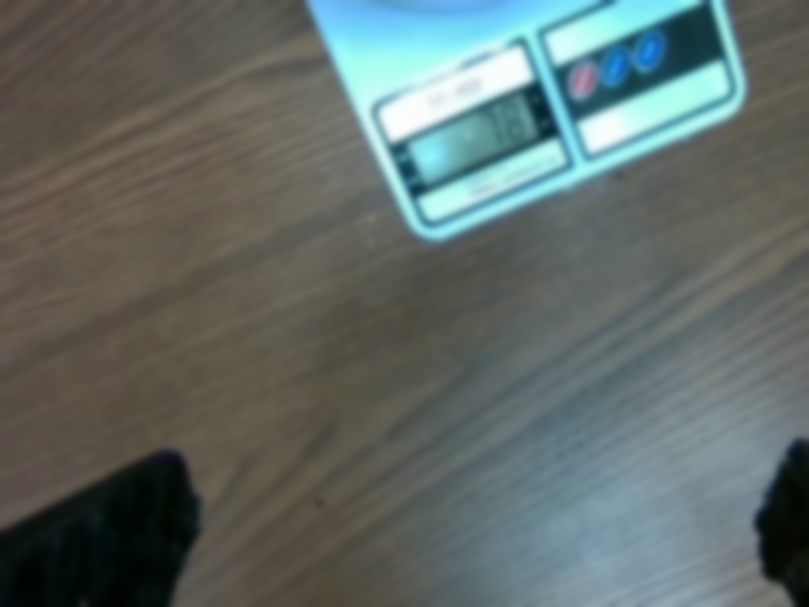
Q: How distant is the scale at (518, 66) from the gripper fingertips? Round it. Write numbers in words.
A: Nineteen centimetres
